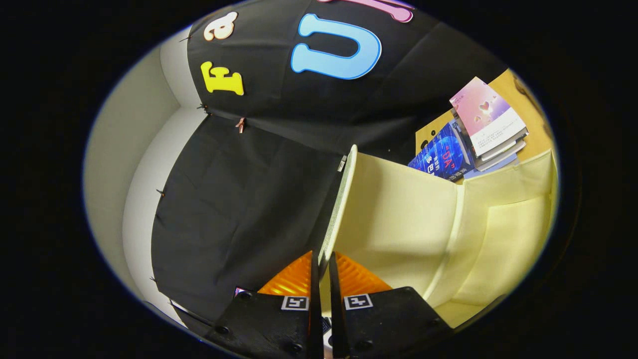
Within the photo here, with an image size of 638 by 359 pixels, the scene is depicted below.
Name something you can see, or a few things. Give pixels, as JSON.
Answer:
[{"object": "storage box", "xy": [508, 234]}]

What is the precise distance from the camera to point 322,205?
2.887 feet

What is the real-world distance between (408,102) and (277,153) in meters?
0.78

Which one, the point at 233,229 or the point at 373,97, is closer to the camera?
the point at 373,97

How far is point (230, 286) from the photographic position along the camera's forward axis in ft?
2.06

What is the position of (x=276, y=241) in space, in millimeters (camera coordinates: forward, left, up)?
(783, 242, -330)

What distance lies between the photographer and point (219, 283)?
0.61 metres

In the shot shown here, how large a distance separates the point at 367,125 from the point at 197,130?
1.27 meters

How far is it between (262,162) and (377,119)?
69.4cm

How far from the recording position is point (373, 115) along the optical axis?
2.245 ft

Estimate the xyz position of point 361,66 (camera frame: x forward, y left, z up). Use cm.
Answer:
(42.4, -13.6, 49.5)

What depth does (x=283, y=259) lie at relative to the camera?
754 millimetres

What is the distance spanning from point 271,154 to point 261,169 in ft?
0.41

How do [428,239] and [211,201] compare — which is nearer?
[428,239]

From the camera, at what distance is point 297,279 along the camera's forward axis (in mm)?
91

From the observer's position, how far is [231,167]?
88.8 centimetres

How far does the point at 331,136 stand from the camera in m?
0.91

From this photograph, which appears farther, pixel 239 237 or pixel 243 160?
pixel 243 160
